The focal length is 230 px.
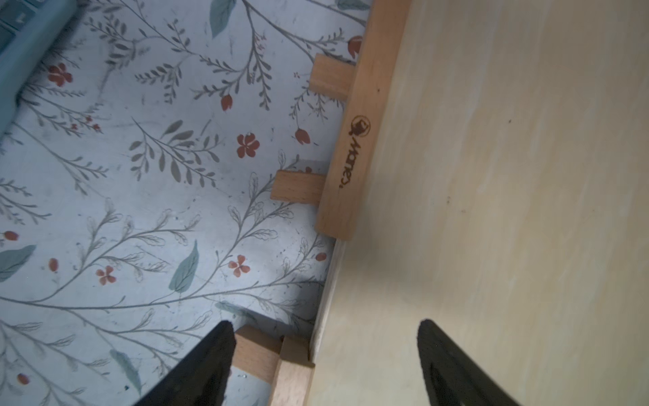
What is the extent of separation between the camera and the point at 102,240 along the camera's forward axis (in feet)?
0.497

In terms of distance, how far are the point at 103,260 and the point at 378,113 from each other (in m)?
0.197

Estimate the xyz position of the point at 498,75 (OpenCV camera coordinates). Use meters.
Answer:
(0.095, -0.065, 0.124)

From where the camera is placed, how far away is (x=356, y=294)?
0.133 m

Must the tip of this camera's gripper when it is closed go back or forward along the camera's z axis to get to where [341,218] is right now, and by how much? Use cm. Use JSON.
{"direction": "forward", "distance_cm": 3.1}

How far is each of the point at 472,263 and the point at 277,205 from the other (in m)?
0.124

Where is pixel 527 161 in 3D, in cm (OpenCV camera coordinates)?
(11.1, -2.1, 12.4)

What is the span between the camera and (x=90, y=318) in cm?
15.1

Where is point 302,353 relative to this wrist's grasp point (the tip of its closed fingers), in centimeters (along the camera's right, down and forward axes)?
(-1.4, 3.7, 4.6)

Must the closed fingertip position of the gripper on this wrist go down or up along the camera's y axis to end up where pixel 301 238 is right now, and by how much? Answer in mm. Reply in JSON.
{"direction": "up", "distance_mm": 27}

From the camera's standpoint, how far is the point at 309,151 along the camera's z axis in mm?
163

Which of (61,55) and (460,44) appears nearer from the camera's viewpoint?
(460,44)

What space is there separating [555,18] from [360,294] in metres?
0.179

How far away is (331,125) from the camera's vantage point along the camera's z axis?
0.538 feet

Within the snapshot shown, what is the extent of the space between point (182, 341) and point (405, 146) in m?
0.188

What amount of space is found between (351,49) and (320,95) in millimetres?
39

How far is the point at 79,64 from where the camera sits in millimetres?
150

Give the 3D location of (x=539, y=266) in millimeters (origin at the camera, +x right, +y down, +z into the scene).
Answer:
(120, 33, 127)

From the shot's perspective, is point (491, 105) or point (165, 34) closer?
point (491, 105)

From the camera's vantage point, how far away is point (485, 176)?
12.5 cm

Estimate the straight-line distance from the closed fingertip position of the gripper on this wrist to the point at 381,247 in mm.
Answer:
55

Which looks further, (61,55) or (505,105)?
(61,55)

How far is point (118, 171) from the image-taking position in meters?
0.152

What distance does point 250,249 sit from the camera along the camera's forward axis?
0.159 meters

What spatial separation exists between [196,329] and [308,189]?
0.389ft
